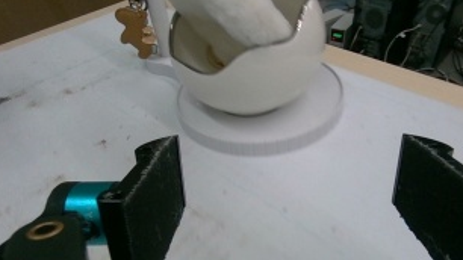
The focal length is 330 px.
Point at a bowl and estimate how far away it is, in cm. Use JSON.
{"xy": [245, 86], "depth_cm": 25.0}
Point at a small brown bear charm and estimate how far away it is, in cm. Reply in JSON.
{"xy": [136, 35], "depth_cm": 37.4}
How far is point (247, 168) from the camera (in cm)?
27.5
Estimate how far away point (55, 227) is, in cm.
6.9
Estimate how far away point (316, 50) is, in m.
0.261
